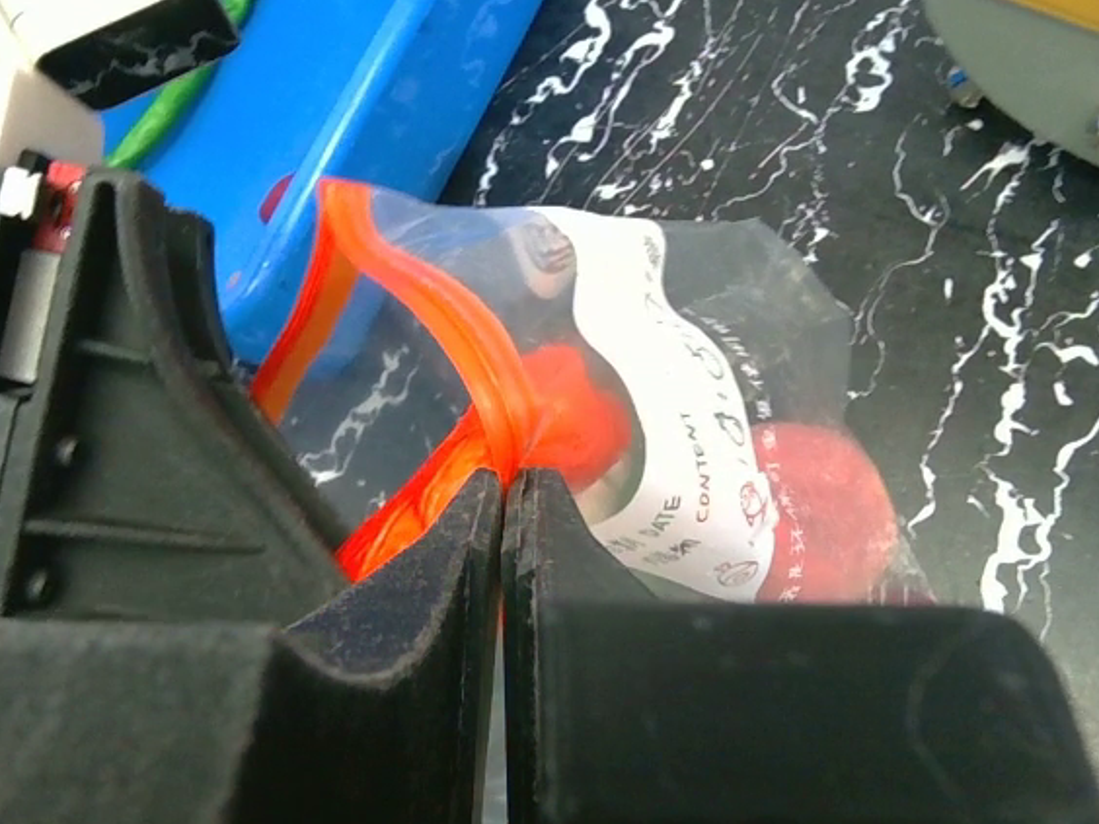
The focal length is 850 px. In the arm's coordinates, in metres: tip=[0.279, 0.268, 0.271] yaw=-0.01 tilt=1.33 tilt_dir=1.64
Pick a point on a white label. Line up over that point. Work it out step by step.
White label: at (694, 528)
Going straight down, the gripper lands at: (705, 659)
Gap right in the picture: about 0.028 m
Gap up in the picture: about -0.005 m (as if seen from straight overhead; perspective puts the point's pixel above the landing spot)
Picture right, in the arm's axes = (cos(yaw), sin(yaw)) = (cos(-0.01), sin(-0.01)) = (1.000, -0.010)
Picture up, in the arm's axes = (-sin(yaw), cos(yaw)) = (0.010, 1.000)
Move = gap right * picture right + gap up * picture up = 0.028 * (1.000, -0.010) + (-0.005) * (0.010, 1.000) = (0.028, -0.005) m
Target = tip + move = (0.279, 0.268) + (0.028, -0.005) = (0.307, 0.263) m
Length of the move = sqrt(0.028^2 + (-0.005)^2) = 0.028 m
Lined up already (within 0.02 m)? 0.028 >= 0.02, so no
